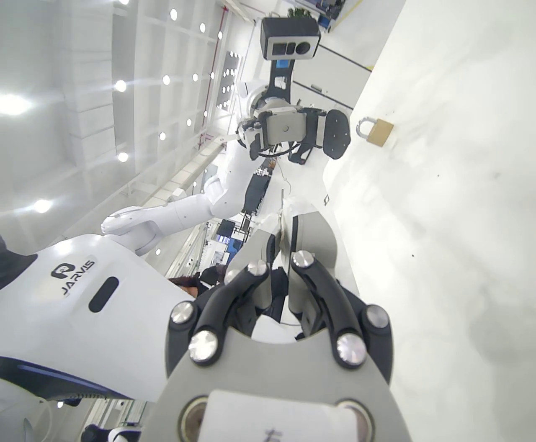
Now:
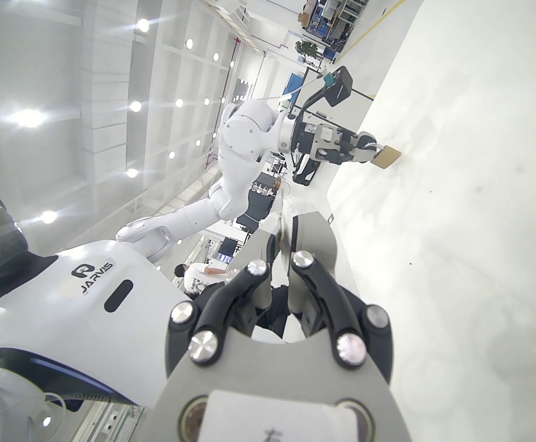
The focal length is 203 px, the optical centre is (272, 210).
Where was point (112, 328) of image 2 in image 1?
[99, 329]
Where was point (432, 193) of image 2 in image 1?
[440, 177]
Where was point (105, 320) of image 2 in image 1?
[90, 321]
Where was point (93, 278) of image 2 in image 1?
[74, 278]
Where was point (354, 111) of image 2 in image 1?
[351, 84]
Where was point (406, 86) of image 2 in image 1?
[410, 52]
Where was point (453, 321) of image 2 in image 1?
[459, 324]
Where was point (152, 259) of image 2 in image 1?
[140, 252]
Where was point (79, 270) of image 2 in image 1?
[59, 270]
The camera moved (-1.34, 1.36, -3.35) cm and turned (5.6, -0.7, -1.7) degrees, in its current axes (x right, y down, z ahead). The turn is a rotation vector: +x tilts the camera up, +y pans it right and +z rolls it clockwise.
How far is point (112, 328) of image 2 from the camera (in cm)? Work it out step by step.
Match in image 1: (99, 329)
Lens distortion: too large to triangulate
Depth ≈ 32.9 cm
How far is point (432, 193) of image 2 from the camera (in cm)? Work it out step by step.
Match in image 1: (440, 177)
Lens distortion: small
Corrected for the turn = (440, 177) rotated by (-5.6, 0.7, 1.7) degrees = (443, 202)
Shift in x = 443 − 432 = 11 px
Pixels from centre = 443 − 272 = 171 px
Depth = (focal length × move right − pixels from centre × move ahead) ÷ shift = (203 × (-1.34) − 171 × (-3.35)) ÷ 11 = (-272.02 − (-572.85)) ÷ 11 = 300.83 ÷ 11 = 27.3 cm
